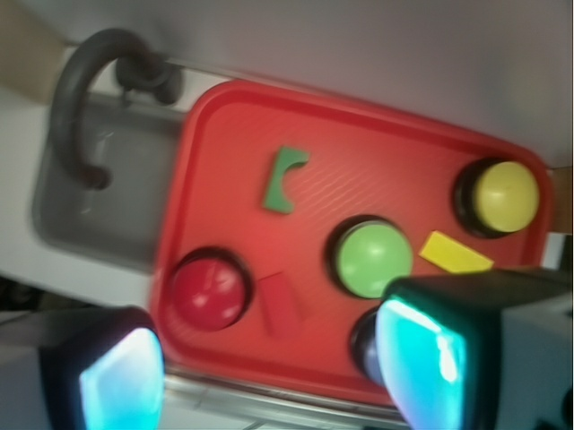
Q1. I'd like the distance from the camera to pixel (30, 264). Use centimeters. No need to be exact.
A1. It's roughly 29 cm from the lens.

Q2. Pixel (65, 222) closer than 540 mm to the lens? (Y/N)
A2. Y

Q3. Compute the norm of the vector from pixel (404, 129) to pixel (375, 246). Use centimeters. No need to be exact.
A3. About 12 cm.

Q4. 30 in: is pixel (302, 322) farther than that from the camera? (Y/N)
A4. N

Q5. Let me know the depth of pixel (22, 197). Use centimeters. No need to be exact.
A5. 29 cm or so.

